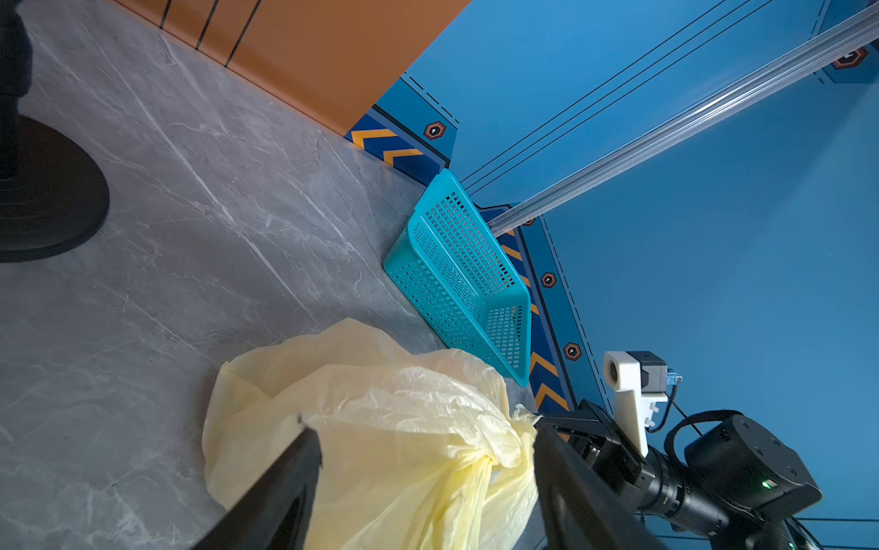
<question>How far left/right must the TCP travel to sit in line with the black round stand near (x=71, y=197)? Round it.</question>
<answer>left: 29 cm</answer>
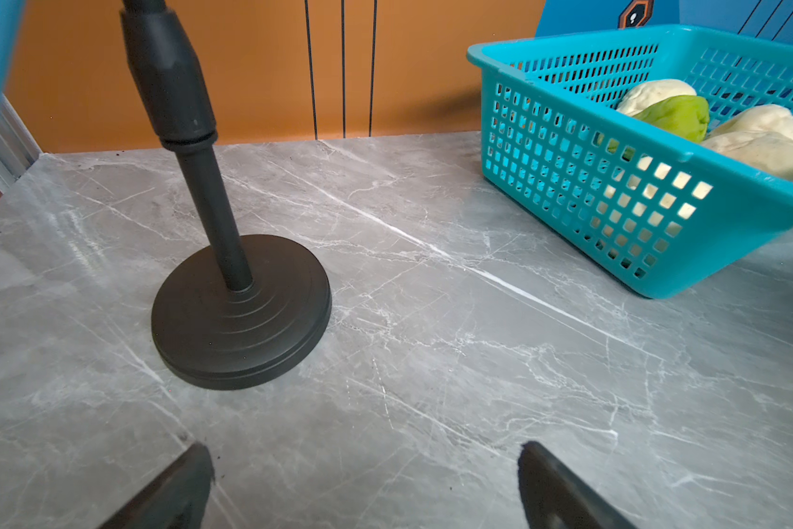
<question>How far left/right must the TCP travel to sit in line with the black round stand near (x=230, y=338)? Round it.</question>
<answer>left: 8 cm</answer>
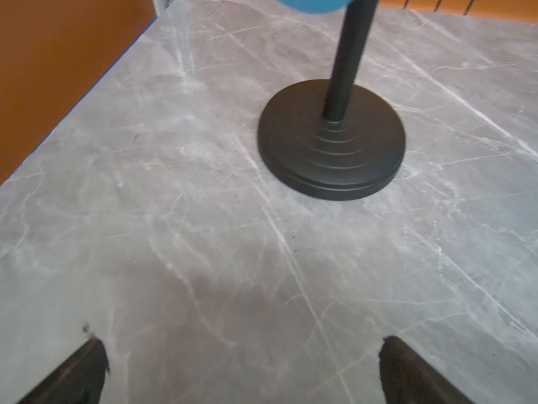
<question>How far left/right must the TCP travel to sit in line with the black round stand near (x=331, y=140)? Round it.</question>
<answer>right: 6 cm</answer>
